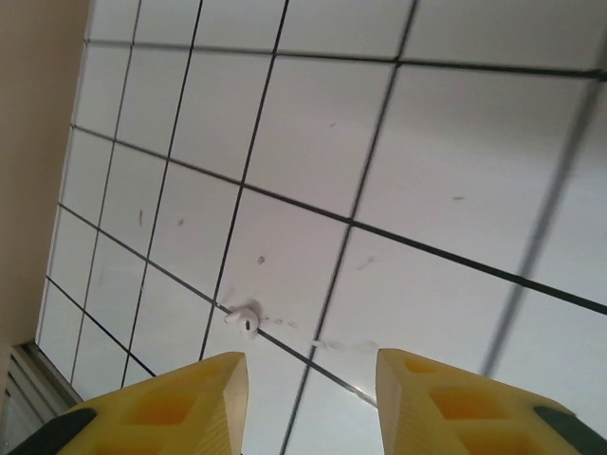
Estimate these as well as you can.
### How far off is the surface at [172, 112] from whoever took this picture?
That's 0.34 m.

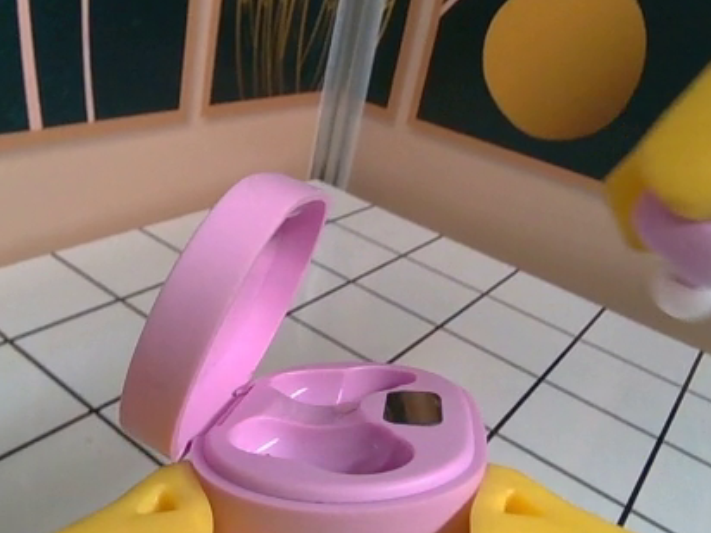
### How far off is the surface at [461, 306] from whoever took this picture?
That's 0.68 m.

